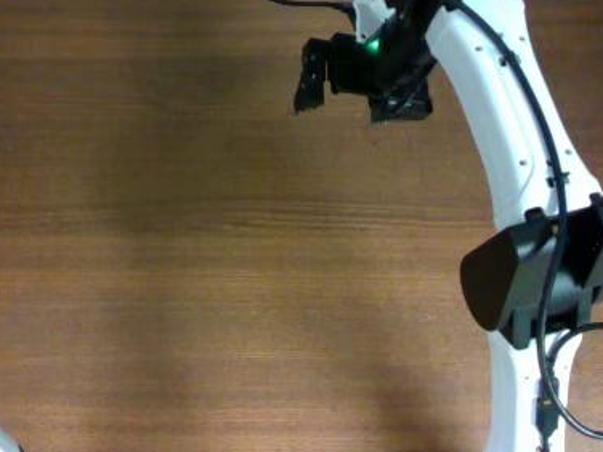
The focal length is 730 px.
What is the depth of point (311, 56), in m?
0.738
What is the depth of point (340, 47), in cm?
72.8
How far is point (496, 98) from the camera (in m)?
0.535
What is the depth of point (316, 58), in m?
0.739
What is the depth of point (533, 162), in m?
0.518
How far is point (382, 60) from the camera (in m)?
0.691
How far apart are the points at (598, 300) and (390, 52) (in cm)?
27.8
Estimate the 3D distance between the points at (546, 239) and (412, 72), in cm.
24.9
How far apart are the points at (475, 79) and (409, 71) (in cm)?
14.3
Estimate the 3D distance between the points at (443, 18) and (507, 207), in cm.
15.3
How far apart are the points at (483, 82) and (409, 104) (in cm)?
20.0
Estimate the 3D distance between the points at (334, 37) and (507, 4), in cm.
20.4
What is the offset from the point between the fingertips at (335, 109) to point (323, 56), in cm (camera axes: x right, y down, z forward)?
-2.6, -4.4, -8.1
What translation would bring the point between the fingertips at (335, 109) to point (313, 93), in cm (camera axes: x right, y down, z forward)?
-3.7, -0.5, -9.2
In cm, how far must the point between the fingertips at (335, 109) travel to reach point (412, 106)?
10.4
